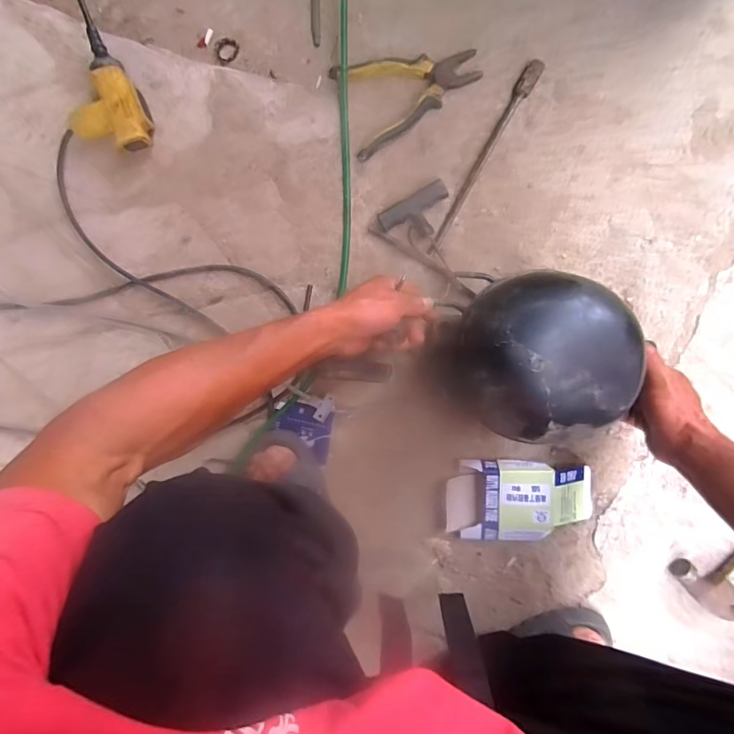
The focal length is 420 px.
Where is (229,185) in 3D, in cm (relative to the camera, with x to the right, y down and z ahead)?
(-18.2, -24.1, 55.9)

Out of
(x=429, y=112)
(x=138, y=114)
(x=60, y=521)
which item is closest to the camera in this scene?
(x=60, y=521)

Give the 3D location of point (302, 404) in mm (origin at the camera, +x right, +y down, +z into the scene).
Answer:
(-90, 52, 586)

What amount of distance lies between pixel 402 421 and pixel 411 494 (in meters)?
0.110

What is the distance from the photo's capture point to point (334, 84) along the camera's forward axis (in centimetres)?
57.1

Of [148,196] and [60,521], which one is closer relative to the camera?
[60,521]

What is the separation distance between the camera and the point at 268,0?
574 millimetres

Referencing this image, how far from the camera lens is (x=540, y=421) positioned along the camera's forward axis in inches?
15.53

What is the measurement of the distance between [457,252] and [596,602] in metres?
0.526

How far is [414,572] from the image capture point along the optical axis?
1.988 ft

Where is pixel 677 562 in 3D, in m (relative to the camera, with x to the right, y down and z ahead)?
(0.428, 0.270, 0.581)

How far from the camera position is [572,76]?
547 mm

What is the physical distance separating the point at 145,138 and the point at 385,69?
0.316 metres

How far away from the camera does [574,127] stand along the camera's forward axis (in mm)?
554

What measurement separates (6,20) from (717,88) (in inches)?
34.62

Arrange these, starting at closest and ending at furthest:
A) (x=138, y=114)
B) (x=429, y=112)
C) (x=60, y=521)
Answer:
1. (x=60, y=521)
2. (x=138, y=114)
3. (x=429, y=112)

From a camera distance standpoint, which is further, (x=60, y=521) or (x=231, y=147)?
(x=231, y=147)

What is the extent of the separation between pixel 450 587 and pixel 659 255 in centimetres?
52.6

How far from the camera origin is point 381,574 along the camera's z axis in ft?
2.014

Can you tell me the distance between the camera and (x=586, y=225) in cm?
55.7

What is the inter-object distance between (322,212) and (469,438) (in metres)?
0.375

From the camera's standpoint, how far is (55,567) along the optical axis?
20.9 centimetres
